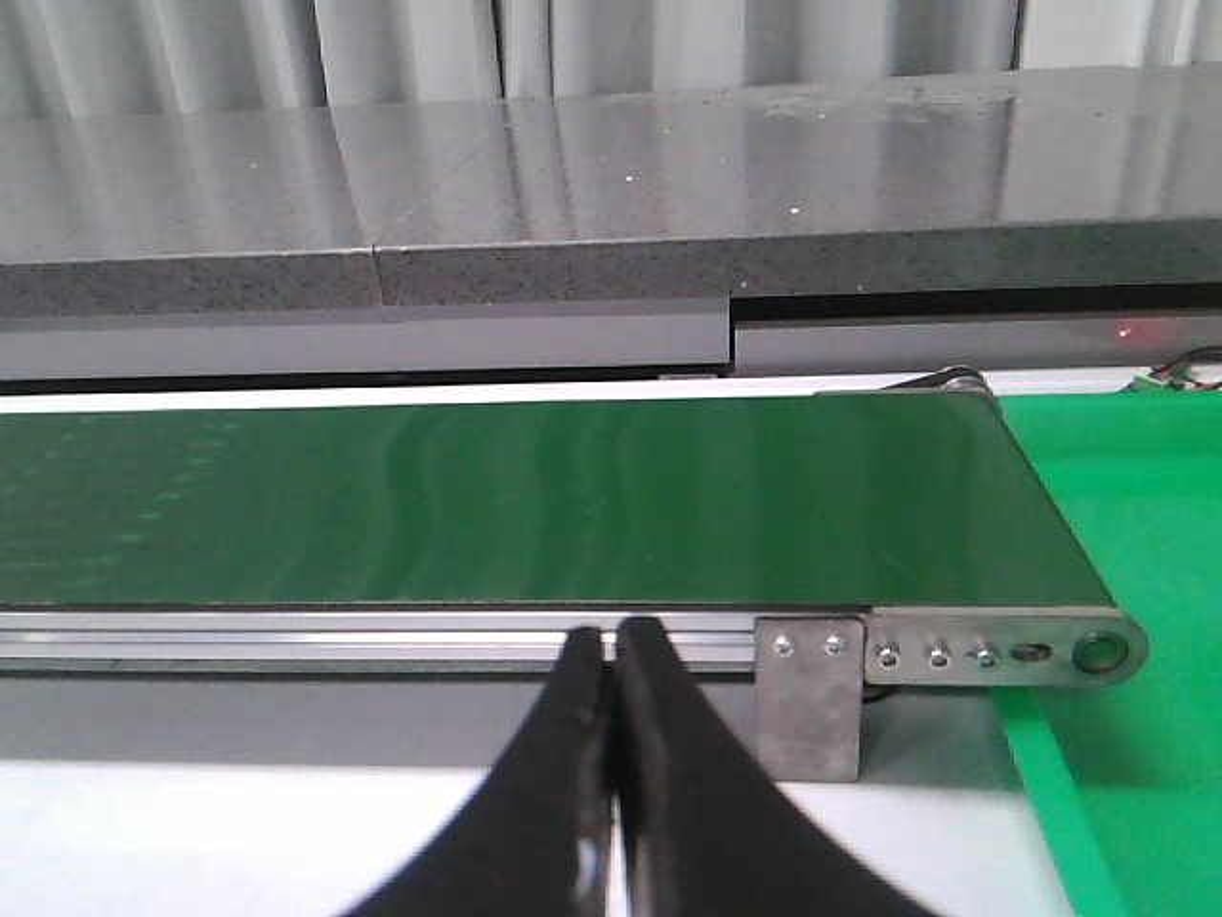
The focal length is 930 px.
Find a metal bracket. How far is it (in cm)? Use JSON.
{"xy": [808, 658], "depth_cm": 30.0}
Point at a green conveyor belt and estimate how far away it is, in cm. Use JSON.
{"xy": [1121, 778], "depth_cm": 31.1}
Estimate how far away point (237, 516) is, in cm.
37.2
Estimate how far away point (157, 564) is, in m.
0.349
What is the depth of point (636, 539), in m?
0.338
